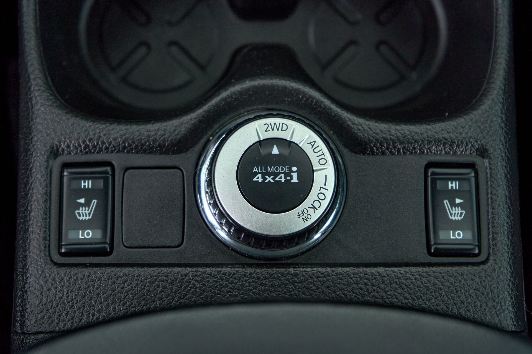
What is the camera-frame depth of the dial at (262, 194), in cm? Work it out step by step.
Edge pixels: (195, 185), (346, 185)
Real span across the view ≈ 6.0 cm
Span in pixels = 346 − 195 = 151 px
Focal length ≈ 1040 px
Depth = focal length × real span / span in pixels = 1040 × 6.0 / 151 = 41.3 cm
